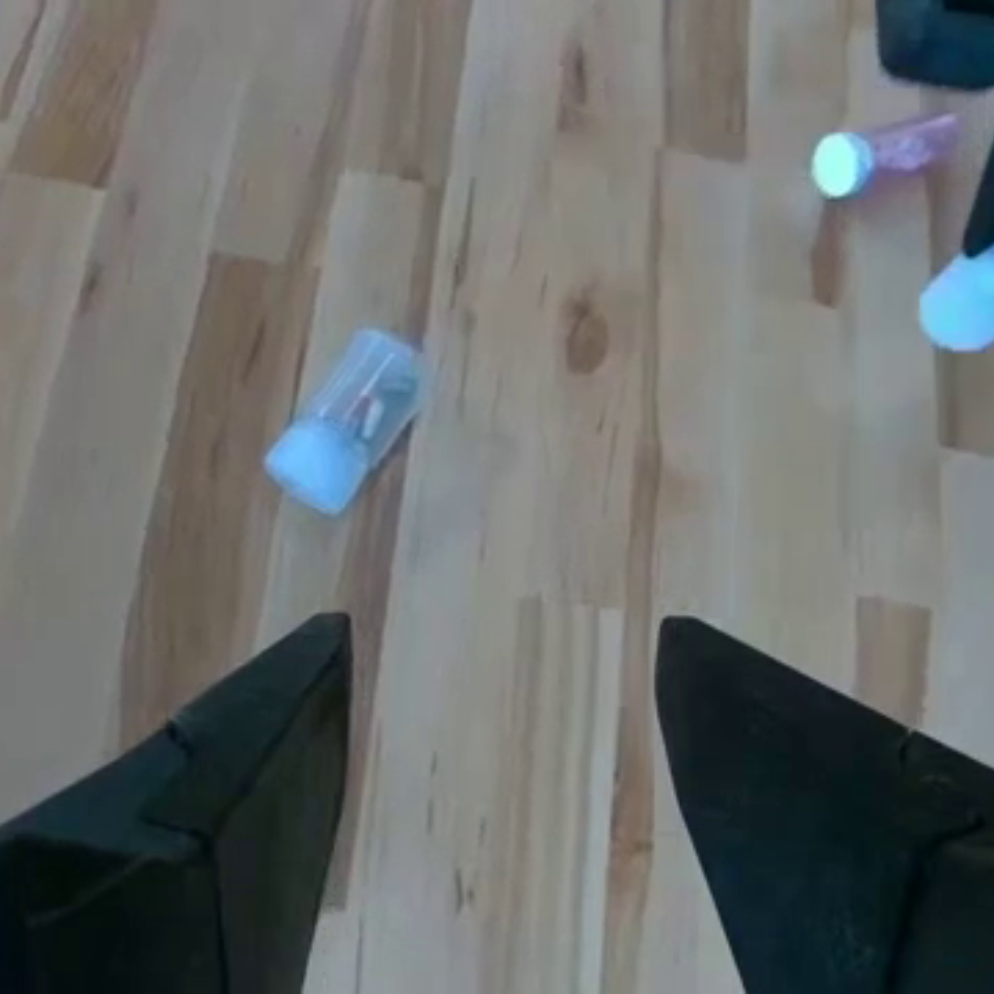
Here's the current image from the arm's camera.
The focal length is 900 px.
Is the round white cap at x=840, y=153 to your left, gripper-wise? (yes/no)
No.
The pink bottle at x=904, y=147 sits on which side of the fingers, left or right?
From what I can see, right.
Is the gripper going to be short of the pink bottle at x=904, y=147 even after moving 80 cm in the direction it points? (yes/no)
No.
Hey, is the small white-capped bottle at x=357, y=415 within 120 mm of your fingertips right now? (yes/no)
No.
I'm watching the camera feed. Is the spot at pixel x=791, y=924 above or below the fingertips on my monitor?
In the picture, the spot at pixel x=791, y=924 is below the fingertips.
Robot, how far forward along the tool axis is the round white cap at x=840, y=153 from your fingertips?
32.1 cm in the pointing direction.
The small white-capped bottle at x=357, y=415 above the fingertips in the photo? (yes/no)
Yes.
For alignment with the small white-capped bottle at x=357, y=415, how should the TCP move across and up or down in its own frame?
Move the gripper 3.9 cm left and 2.2 cm down.
